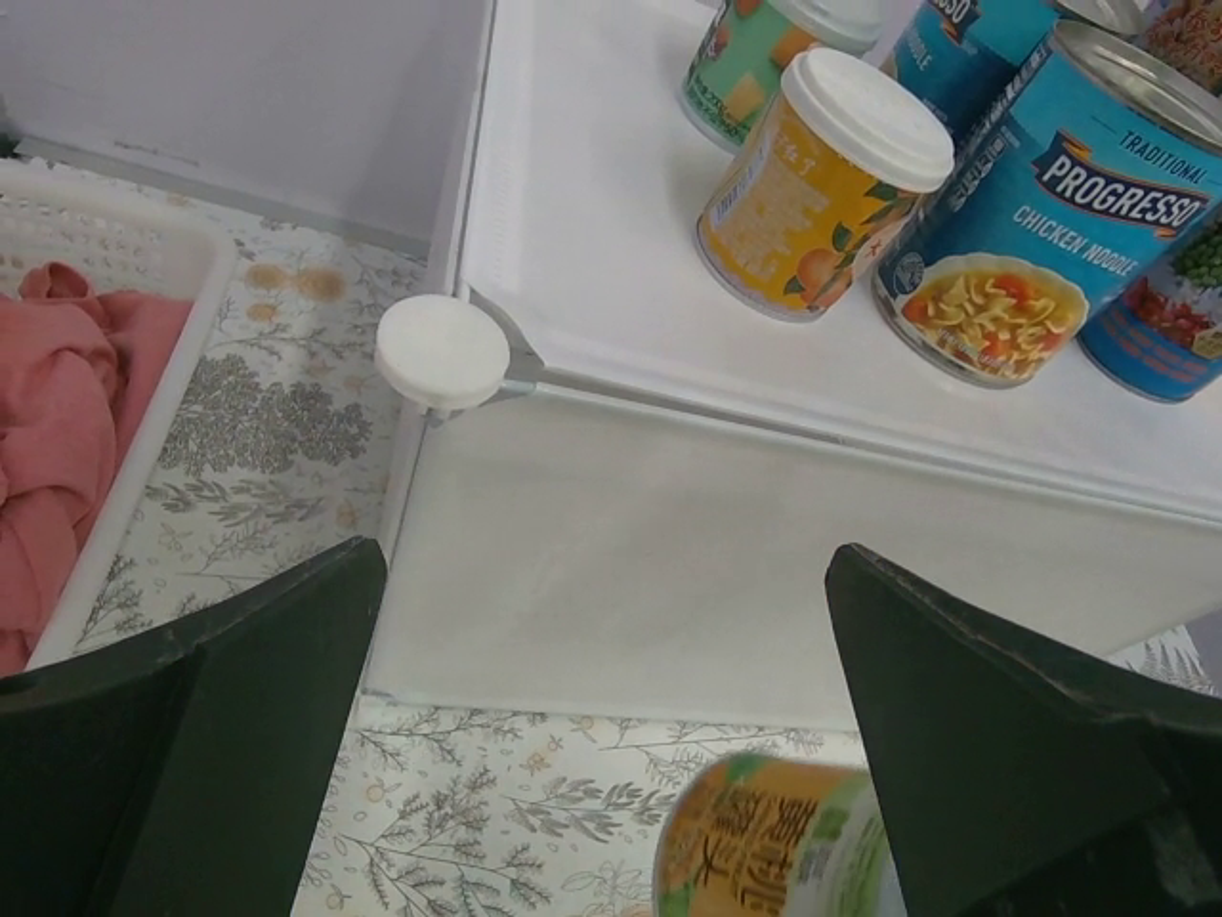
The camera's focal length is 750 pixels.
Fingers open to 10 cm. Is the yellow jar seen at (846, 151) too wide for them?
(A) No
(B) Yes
(A) No
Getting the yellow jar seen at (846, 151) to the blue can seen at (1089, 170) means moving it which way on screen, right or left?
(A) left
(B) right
(B) right
